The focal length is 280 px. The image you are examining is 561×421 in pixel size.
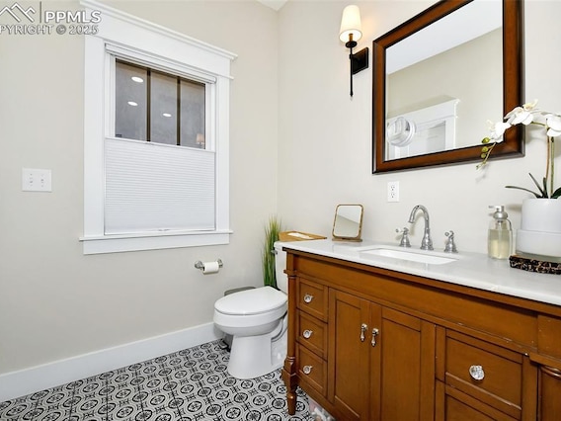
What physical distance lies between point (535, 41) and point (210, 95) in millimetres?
1980

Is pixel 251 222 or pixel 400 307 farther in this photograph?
pixel 251 222

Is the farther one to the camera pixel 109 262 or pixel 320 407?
pixel 109 262

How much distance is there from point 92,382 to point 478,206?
2301mm

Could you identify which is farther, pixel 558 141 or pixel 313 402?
pixel 313 402

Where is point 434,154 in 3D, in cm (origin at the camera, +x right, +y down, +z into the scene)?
(74, -27, 130)

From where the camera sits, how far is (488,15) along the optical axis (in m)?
1.12

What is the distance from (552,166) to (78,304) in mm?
2419

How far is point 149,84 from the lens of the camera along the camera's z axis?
203 centimetres

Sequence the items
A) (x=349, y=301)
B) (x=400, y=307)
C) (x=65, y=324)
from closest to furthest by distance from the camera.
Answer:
1. (x=400, y=307)
2. (x=349, y=301)
3. (x=65, y=324)

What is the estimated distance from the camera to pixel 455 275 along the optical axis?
2.47ft

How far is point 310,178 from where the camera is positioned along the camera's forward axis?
6.95 ft

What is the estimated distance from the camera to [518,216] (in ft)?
3.46

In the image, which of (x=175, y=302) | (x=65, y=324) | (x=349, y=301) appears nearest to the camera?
(x=349, y=301)

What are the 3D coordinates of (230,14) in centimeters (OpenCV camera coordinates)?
(-40, -158, 225)

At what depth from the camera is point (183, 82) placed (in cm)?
216

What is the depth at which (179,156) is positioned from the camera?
2.08 meters

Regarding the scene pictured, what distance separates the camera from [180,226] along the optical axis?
2111mm

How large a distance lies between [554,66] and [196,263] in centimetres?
221

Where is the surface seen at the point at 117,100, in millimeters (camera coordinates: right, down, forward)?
(-1088, -737, 1906)

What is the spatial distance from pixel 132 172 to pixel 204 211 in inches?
22.2

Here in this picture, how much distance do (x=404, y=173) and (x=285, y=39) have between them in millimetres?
1702

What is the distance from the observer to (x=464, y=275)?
755 millimetres
